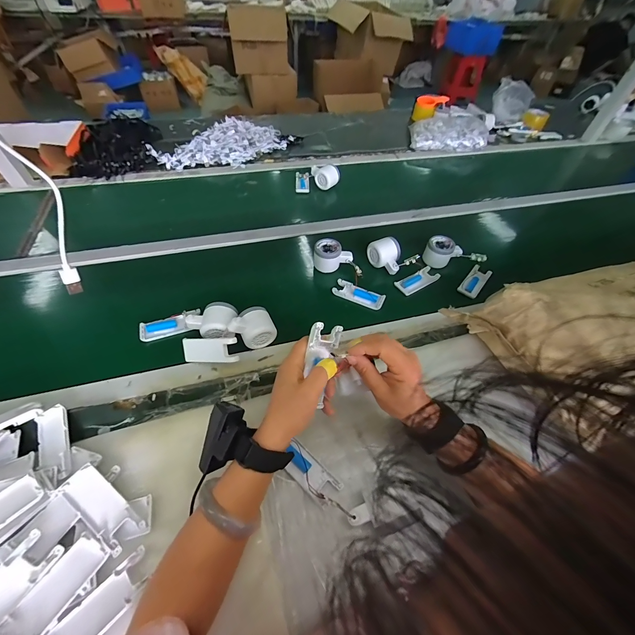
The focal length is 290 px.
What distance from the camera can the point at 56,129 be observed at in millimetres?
907

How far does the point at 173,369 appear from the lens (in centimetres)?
47.6

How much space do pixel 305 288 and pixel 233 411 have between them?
513 mm

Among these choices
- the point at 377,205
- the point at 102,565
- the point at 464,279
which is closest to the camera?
the point at 102,565

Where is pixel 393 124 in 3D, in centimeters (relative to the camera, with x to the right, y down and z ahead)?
(31.3, -79.0, 119.0)

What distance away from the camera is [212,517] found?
0.279m

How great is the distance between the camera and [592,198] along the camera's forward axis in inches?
46.36

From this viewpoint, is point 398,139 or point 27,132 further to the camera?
point 398,139

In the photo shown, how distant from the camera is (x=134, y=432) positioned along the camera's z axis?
1.345ft

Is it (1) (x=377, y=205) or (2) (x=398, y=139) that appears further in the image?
(2) (x=398, y=139)

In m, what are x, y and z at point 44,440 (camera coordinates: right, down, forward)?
(-0.371, 0.168, 0.393)

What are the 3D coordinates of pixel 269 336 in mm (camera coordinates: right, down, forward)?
(-83, 34, 499)

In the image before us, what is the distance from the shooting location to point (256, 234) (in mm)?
710

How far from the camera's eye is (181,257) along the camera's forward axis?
0.769 m

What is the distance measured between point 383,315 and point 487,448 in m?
0.290

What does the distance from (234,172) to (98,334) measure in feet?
1.897

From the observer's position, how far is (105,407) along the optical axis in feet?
1.412

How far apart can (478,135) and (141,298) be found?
46.56 inches

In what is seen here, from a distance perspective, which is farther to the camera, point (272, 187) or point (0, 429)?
point (272, 187)

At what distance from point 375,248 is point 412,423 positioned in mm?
402

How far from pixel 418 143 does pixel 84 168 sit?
1058mm

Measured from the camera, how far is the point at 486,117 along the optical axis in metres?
1.115

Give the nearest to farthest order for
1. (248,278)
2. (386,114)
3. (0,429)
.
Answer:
(0,429) → (248,278) → (386,114)
